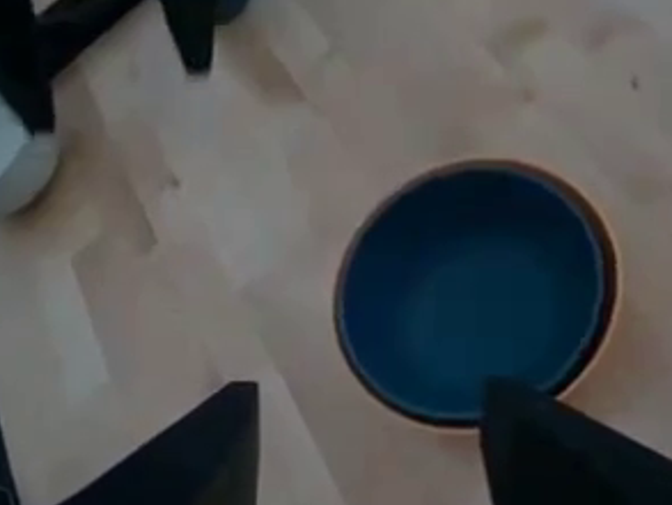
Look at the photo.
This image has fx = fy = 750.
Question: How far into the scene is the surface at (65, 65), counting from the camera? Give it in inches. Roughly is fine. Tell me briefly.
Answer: Looks like 31 inches.

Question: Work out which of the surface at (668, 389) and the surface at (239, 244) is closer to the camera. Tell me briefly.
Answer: The nearer one is the surface at (668, 389).

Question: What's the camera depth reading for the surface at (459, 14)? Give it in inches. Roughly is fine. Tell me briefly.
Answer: I'd say 24 inches.

